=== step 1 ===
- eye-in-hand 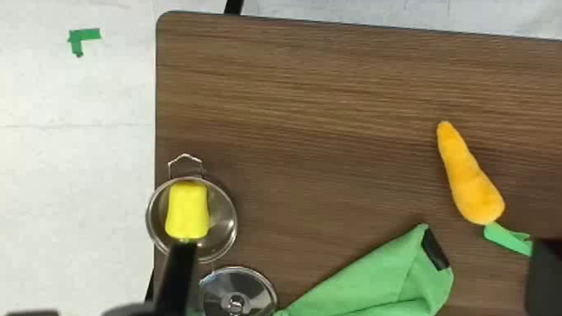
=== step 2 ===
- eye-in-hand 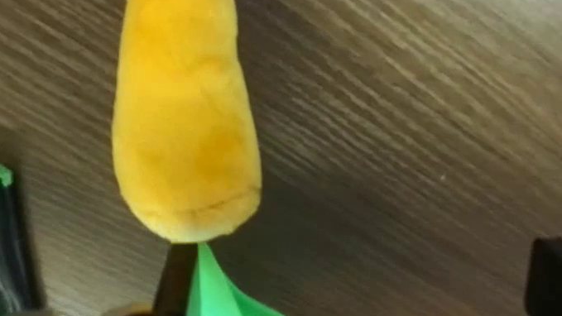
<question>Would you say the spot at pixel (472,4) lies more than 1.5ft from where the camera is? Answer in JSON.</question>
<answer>{"estimate": false}</answer>
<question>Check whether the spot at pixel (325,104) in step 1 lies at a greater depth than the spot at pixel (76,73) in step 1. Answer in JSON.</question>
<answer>{"estimate": false}</answer>
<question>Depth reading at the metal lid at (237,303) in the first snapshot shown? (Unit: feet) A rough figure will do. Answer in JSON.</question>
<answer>{"estimate_ft": 2}</answer>
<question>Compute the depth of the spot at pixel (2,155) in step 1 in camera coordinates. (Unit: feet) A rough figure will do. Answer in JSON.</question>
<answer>{"estimate_ft": 5}</answer>
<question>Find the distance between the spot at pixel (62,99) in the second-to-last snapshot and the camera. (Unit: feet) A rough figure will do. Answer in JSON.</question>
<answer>{"estimate_ft": 5}</answer>
